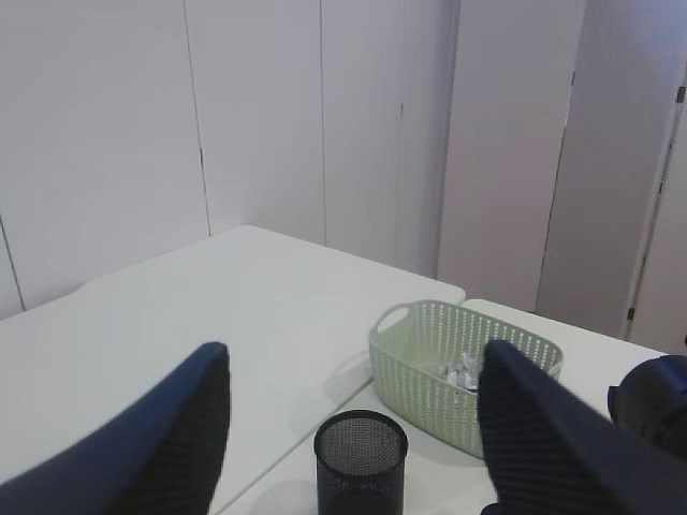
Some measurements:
[request] If you stretched a string from the pen holder at pixel column 361, row 462 straight to point column 516, row 31, how long would it be? A rough figure will do.
[reply] 172 cm
[request] Give an estimate of the distance between point column 63, row 216 and point column 119, row 296. A rough figure will do.
[reply] 18 cm
[request] Tell me how far into the scene the pen holder at pixel column 361, row 462 sits, measured from the camera. A rough figure will do.
[reply] 53 cm
[request] Point column 373, row 499 is how far from the camera? A rough figure will do.
[reply] 48 cm
[request] Which of point column 512, row 75 and point column 599, row 405 is the camera farther from?
[reply] Point column 512, row 75
[request] Am I right that point column 516, row 31 is closer to the camera than point column 119, row 296, or not? True or false?
[reply] False
[request] Depth of point column 127, row 287 from the viewer? A rough figure will do.
[reply] 104 cm
